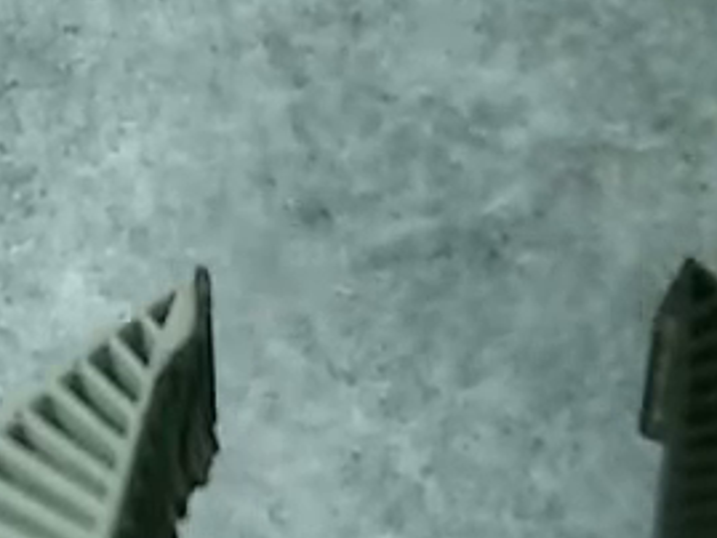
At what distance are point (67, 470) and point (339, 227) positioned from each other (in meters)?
0.062

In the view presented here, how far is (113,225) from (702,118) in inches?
2.98

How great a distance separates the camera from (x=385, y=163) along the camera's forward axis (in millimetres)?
151

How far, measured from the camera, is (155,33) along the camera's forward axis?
5.76 inches

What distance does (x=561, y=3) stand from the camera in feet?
0.491

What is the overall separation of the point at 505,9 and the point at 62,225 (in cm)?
6.2

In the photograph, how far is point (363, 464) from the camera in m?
0.157

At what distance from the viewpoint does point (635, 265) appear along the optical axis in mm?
155

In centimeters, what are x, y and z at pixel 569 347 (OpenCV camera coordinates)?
(2.7, 1.0, 15.6)

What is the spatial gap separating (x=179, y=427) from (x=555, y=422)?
6.3 centimetres

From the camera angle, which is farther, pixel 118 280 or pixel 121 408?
pixel 118 280

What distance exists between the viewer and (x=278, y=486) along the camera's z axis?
157 millimetres

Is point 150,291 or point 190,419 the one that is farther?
point 150,291

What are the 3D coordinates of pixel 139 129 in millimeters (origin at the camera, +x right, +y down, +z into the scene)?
(-27, -17, 148)

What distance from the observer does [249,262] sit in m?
0.152

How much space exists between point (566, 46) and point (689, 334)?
4.6 cm

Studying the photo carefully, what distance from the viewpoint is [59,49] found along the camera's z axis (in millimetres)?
146

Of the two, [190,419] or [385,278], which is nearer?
[190,419]

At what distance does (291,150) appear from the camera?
0.150m

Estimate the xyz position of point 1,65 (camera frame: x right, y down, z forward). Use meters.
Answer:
(-0.044, -0.025, 0.145)

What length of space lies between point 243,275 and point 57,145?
0.093 ft
